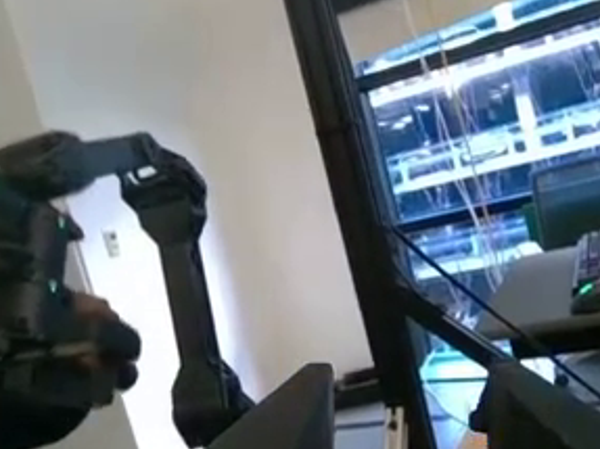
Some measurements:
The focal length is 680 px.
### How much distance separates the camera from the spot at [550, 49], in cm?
Approximately 338.0cm.

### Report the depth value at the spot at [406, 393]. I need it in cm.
It's 67.5cm away.

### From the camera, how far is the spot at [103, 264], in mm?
The camera is 3043mm from the spot at [103, 264].

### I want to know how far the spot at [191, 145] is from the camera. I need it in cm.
That's 356.2cm.

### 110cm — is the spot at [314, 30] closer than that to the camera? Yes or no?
Yes.

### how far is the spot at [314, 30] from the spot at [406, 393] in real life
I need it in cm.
Approximately 36.8cm.

